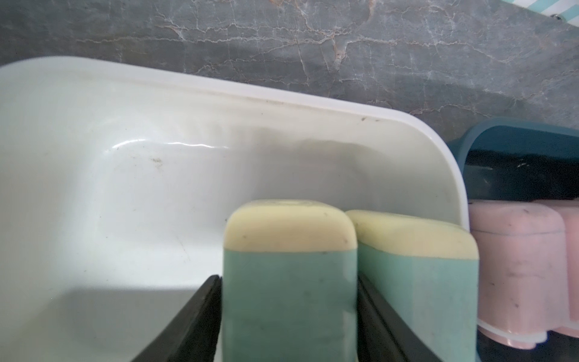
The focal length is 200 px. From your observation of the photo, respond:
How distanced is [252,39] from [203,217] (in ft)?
0.474

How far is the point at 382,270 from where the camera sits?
0.296 feet

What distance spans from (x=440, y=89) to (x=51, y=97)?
0.312m

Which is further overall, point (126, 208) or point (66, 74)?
point (126, 208)

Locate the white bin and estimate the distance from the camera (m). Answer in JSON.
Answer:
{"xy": [124, 150], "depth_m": 0.142}

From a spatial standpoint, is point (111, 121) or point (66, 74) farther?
point (111, 121)

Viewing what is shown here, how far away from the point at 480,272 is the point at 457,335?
0.145 ft

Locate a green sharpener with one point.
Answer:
[288,313]

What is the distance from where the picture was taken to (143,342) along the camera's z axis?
0.433 ft

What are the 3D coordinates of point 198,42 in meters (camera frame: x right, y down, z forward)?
(-0.071, -0.100, 0.164)

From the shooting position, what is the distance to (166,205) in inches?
5.68

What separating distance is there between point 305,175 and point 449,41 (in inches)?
9.02

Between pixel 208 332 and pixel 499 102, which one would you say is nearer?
pixel 208 332

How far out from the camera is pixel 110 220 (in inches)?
5.35

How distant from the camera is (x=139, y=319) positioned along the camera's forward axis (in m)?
0.134

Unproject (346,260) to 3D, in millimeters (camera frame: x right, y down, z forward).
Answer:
(23, 29, 75)

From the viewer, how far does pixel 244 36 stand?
17.4 centimetres

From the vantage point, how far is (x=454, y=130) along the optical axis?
8.52 inches

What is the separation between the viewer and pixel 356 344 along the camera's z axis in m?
0.078
